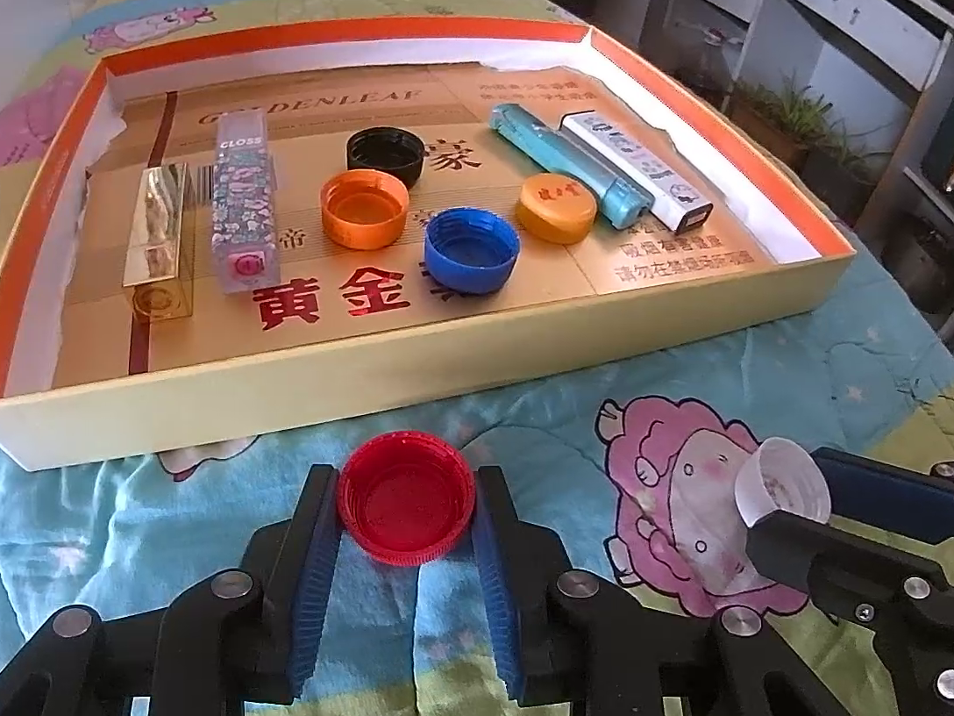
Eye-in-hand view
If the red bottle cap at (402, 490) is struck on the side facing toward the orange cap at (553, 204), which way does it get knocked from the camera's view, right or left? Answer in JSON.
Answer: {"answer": "left"}
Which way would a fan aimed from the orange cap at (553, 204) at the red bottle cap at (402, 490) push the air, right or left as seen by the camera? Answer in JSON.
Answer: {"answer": "left"}
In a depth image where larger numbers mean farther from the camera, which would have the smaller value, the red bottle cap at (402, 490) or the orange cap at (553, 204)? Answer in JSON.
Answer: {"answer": "the red bottle cap"}
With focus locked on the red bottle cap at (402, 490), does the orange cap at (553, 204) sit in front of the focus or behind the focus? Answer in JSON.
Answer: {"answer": "behind the focus"}
